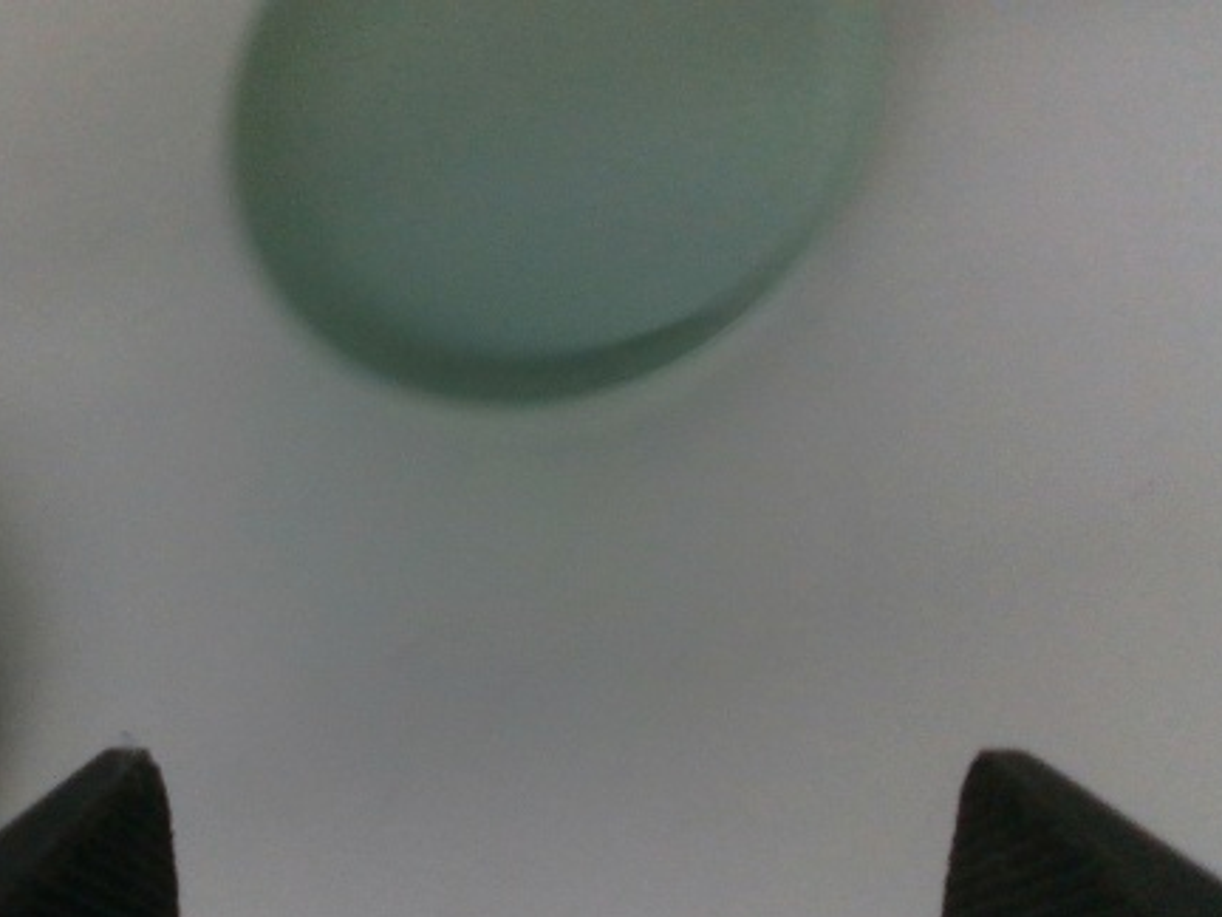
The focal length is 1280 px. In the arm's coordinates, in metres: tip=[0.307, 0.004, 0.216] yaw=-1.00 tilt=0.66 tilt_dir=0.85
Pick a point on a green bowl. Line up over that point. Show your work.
Green bowl: at (561, 182)
Spot straight below the gripper: (698, 877)
Error right in the image ≈ -0.029 m
Error up in the image ≈ 0.192 m
Image right, in the arm's axes = (cos(yaw), sin(yaw)) = (cos(-1.00), sin(-1.00)) = (0.540, -0.841)
Image up, in the arm's axes = (-sin(yaw), cos(yaw)) = (0.841, 0.540)
Move = error right × image right + error up × image up = -0.029 × (0.540, -0.841) + 0.192 × (0.841, 0.540) = (0.146, 0.128) m
New position = tip + move = (0.307, 0.004) + (0.146, 0.128) = (0.453, 0.132) m
Distance to move = √(0.146² + 0.128²) = 0.194 m
Lined up to begin with (within 0.02 m)? 0.194 ≥ 0.02, so no
